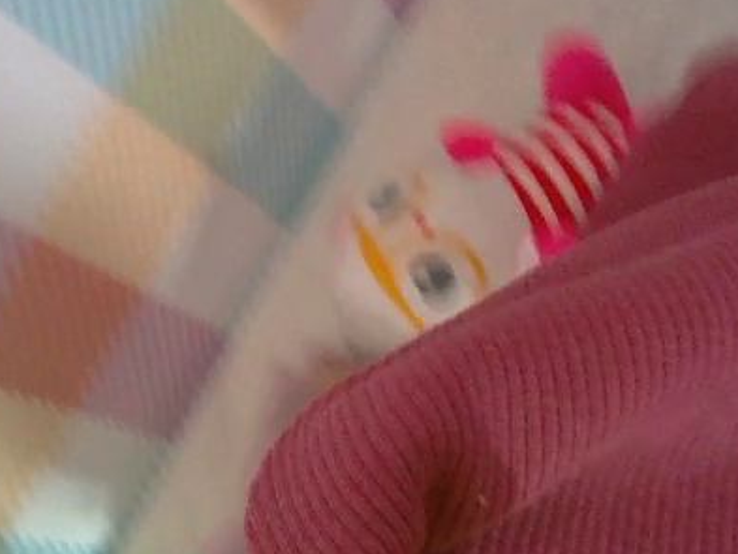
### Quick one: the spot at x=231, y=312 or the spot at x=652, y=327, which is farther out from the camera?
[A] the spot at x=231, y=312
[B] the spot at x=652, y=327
A

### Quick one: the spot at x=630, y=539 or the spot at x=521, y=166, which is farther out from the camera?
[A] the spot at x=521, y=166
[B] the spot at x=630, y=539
A

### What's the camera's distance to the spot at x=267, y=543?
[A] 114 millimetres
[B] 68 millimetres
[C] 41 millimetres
B

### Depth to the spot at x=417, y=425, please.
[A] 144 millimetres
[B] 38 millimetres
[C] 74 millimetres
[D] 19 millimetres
C

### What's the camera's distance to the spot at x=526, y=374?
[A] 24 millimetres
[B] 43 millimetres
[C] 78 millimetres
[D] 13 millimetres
C

